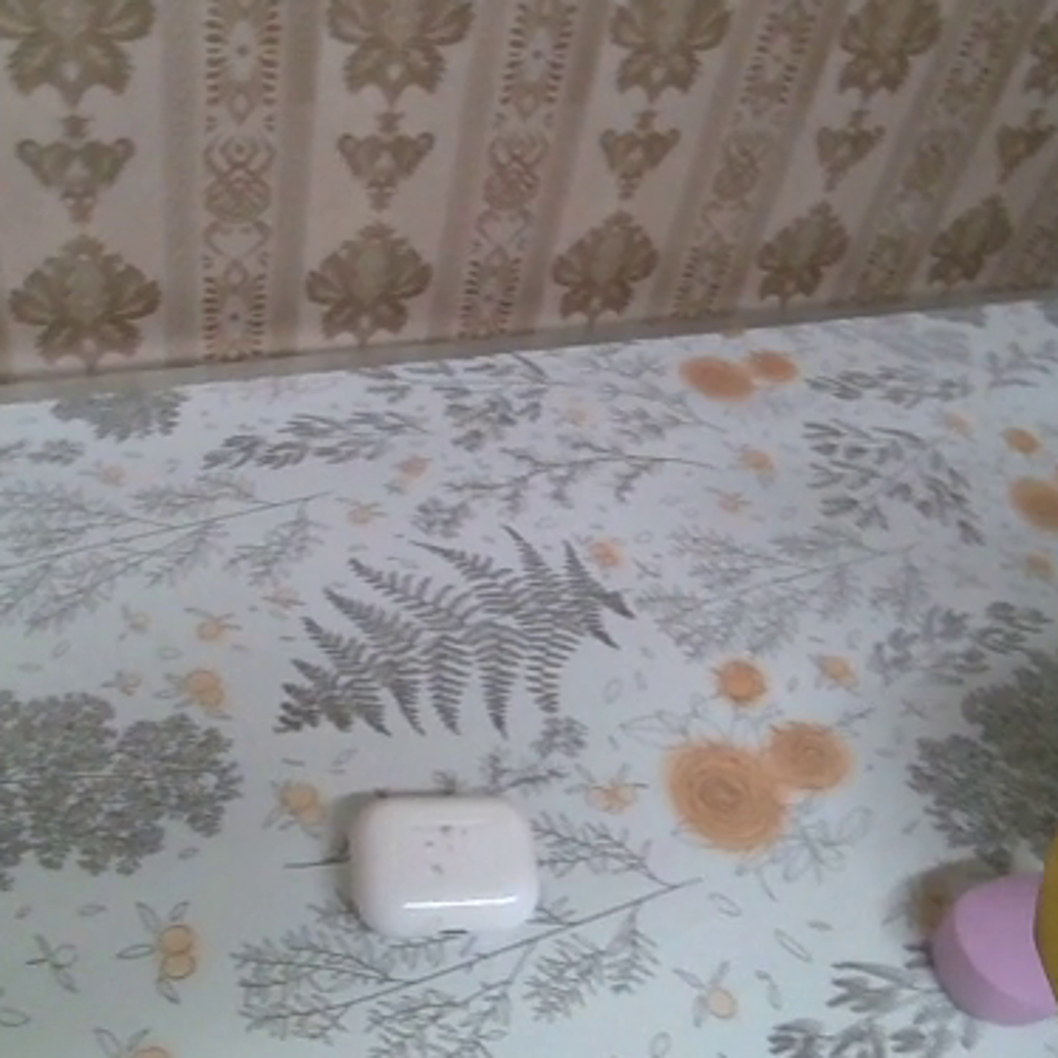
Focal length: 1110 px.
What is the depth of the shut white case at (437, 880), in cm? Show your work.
Physical size ≈ 4.3 cm
Edge pixels: (437, 793), (437, 934)
Size in the image = 934 − 793 = 141 px
Distance from the camera = focal length × physical size / size in the image = 1110 × 4.3 / 141 = 33.9 cm
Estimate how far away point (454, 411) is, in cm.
54.5
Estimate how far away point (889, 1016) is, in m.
0.35
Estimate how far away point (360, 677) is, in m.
0.42
